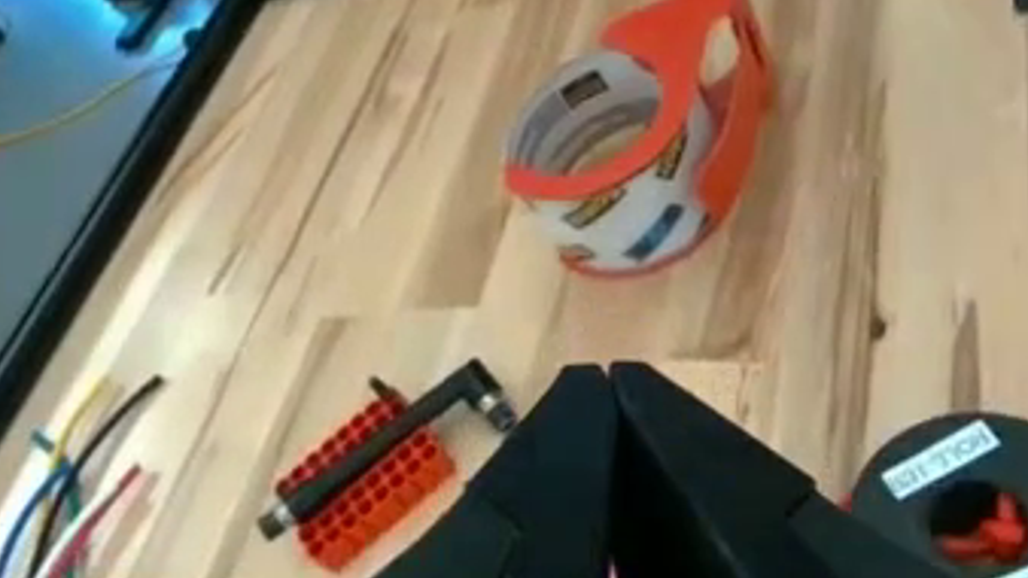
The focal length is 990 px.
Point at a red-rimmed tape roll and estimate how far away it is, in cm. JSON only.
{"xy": [631, 208], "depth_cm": 38.1}
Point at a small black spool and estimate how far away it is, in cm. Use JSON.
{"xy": [962, 463], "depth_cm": 27.1}
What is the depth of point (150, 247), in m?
0.58
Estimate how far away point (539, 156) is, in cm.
42.1
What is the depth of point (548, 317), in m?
0.42
